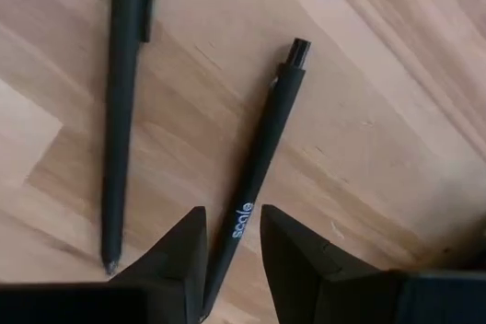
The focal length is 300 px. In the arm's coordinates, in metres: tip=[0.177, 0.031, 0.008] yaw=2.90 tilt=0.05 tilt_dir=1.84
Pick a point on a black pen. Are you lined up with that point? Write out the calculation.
Black pen: pixel (291, 73)
Where the gripper would land: (226, 187)
Offset right in the picture ≈ 0.021 m
Offset up in the picture ≈ 0.048 m
Picture right, in the arm's axes = (cos(yaw), sin(yaw)) = (cos(2.90), sin(2.90)) = (-0.971, 0.239)
Picture up, in the arm's axes = (-sin(yaw), cos(yaw)) = (-0.239, -0.971)
Move = offset right · picture right + offset up · picture up = 0.021 · (-0.971, 0.239) + 0.048 · (-0.239, -0.971) = (-0.032, -0.042) m
Goal = tip + move = (0.177, 0.031) + (-0.032, -0.042) = (0.145, -0.011) m
Length of the move = √((-0.032)² + (-0.042)²) = 0.053 m
Lined up (within 0.02 m)? 0.053 ≥ 0.02, so no
